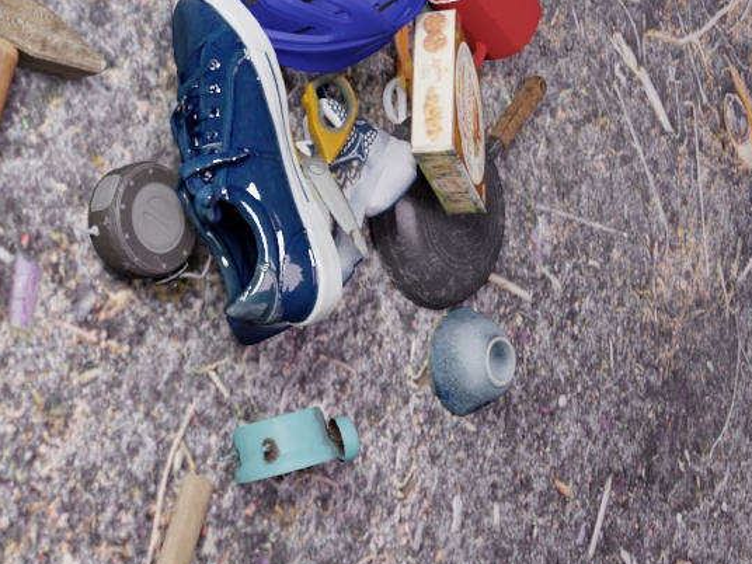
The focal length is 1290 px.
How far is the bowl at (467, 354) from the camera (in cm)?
129.7
